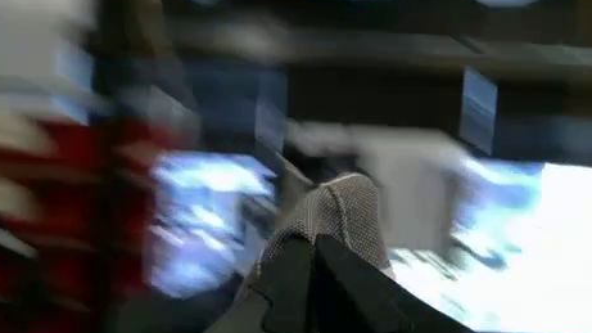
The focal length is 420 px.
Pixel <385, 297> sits 7.0 centimetres from the camera.
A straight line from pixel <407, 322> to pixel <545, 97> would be 223.2 centimetres long.
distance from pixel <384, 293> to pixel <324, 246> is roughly 2.5 centimetres
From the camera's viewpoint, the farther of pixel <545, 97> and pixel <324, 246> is pixel <545, 97>.
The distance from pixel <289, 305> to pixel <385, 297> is 1.7 centimetres.
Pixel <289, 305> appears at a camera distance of 6.6 centimetres.
